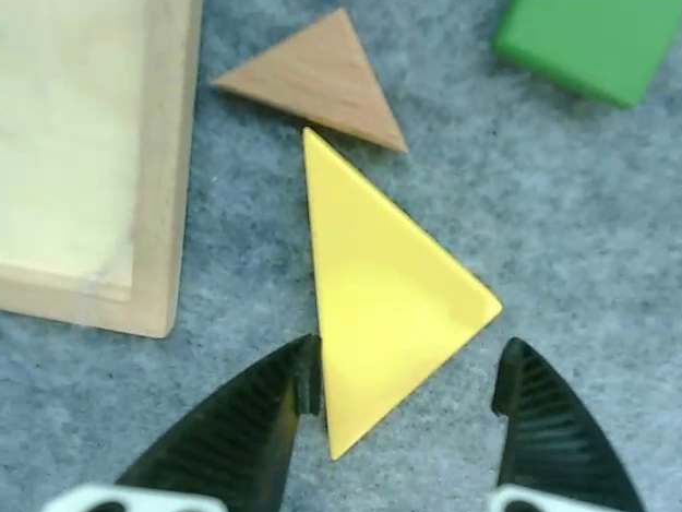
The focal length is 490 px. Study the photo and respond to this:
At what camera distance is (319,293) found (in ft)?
0.421

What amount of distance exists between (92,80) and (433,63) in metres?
0.082

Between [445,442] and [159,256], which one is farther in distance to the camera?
[445,442]

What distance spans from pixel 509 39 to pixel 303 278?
78 millimetres

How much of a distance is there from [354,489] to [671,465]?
0.331 feet

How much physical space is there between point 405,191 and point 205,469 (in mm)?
80

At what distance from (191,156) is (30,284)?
0.054 meters

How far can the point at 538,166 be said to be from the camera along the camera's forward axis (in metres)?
0.125

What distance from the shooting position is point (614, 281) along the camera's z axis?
5.29 inches

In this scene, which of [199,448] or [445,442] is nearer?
[199,448]

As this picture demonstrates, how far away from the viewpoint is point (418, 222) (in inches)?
5.15

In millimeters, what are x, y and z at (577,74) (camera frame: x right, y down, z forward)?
(53, -40, 109)

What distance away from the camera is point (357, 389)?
13.6cm

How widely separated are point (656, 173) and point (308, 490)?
5.44 inches

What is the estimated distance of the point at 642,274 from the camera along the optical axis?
0.133 m

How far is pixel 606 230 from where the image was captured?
130mm

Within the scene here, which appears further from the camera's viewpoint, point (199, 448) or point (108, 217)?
point (108, 217)

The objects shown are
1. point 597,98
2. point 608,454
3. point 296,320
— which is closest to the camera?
point 608,454

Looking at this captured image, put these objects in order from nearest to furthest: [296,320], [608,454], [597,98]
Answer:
1. [608,454]
2. [597,98]
3. [296,320]

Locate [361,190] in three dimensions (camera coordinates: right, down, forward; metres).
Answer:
(0.005, -0.016, 0.121)

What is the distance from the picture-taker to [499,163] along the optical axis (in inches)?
4.94

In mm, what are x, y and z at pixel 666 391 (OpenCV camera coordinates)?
(97, 40, 144)

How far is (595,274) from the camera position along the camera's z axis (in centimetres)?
13.4
